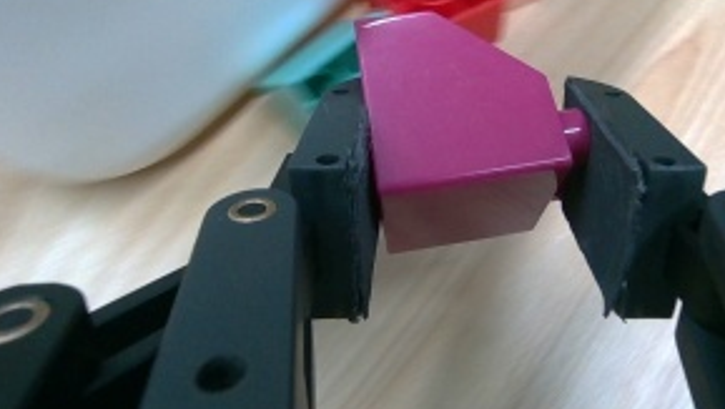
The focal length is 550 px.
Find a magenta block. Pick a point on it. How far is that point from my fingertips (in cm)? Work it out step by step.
Where the fingertips would meet: pixel (462, 119), depth ≈ 10.8 cm
Magenta block: pixel (467, 121), depth ≈ 9.1 cm
Ahead = object depth - fingertip depth = 9.1 - 10.8 = -1.7 cm
Right of the fingertips ≈ 0.0 cm
Down from the fingertips ≈ 0.1 cm
Straight-line distance = sqrt(ahead^2 + right^2 + down^2) = sqrt((-1.7)^2 + 0.0^2 + 0.1^2) = 1.7 cm
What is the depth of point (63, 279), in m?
0.134
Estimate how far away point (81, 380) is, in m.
0.058
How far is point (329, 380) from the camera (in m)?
0.124
